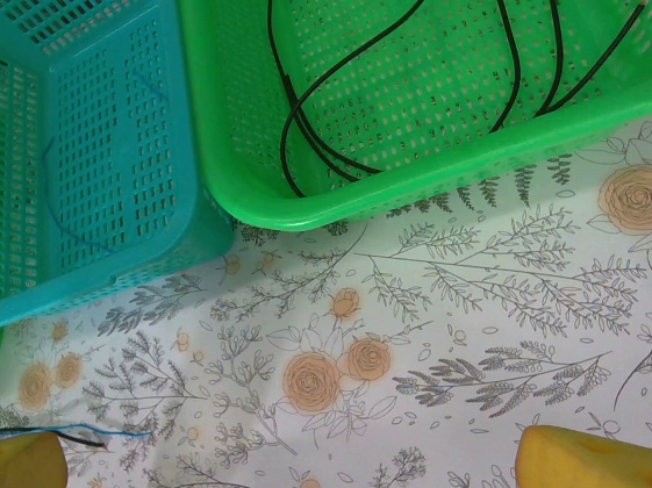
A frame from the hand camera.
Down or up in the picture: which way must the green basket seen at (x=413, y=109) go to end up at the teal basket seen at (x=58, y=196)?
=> down
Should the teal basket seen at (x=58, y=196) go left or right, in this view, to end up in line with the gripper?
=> right
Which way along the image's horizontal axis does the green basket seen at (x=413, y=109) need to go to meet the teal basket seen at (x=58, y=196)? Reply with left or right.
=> left
